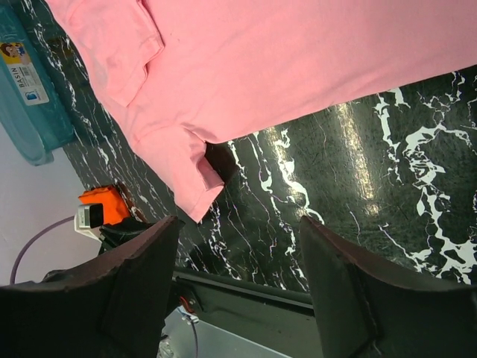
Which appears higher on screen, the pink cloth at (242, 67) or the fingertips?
The pink cloth at (242, 67).
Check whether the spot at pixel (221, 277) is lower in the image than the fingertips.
Yes.
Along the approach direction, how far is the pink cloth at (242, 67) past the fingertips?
Approximately 21.9 cm.
